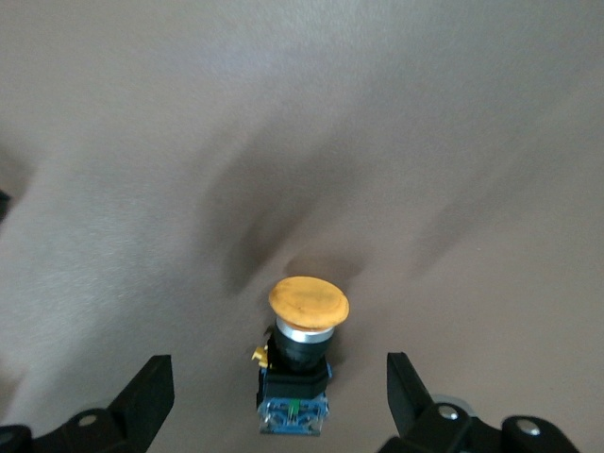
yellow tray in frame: No
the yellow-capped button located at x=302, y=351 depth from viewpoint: 0.174 m
